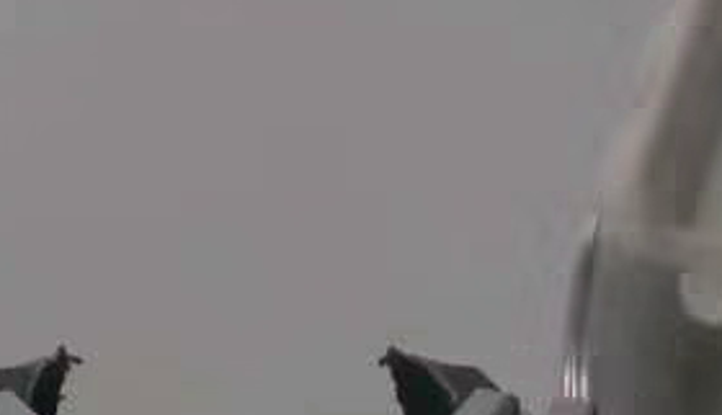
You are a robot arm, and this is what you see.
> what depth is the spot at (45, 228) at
I'd say 491 mm.
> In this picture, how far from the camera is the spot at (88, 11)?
Approximately 506 mm.
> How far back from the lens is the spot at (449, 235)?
Its depth is about 564 mm.
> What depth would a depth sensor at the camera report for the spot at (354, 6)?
I'd say 558 mm.
